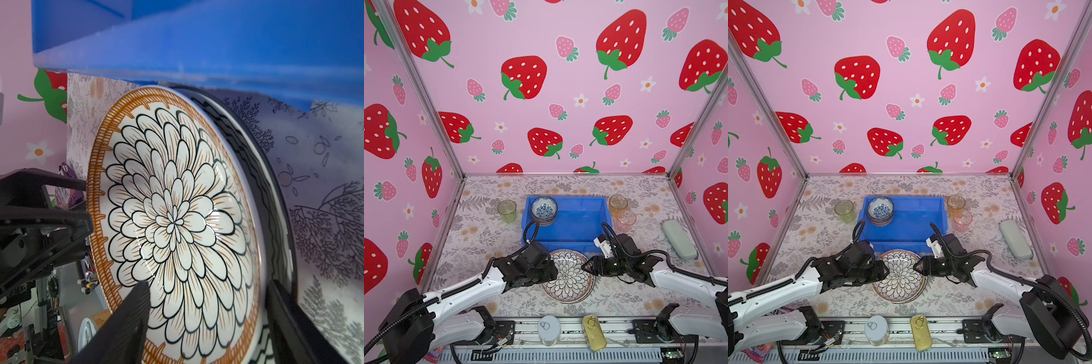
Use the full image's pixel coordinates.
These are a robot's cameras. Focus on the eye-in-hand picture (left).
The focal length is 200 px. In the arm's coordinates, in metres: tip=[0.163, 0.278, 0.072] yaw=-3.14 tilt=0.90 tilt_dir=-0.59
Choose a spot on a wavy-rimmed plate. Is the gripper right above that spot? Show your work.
Wavy-rimmed plate: at (272, 202)
Spot straight below the gripper: (253, 267)
Offset right in the picture ~ 0.020 m
Offset up in the picture ~ 0.039 m
Picture right, in the arm's axes = (cos(yaw), sin(yaw)) = (cos(-3.14), sin(-3.14)) = (-1.000, -0.002)
Picture up, in the arm's axes = (-sin(yaw), cos(yaw)) = (0.002, -1.000)
Move = offset right * picture right + offset up * picture up = 0.020 * (-1.000, -0.002) + 0.039 * (0.002, -1.000) = (-0.020, -0.039) m
Target = tip + move = (0.163, 0.278) + (-0.020, -0.039) = (0.143, 0.239) m
Distance to move = sqrt((-0.020)**2 + (-0.039)**2) = 0.044 m
Lined up (within 0.02 m)? 0.044 >= 0.02, so no
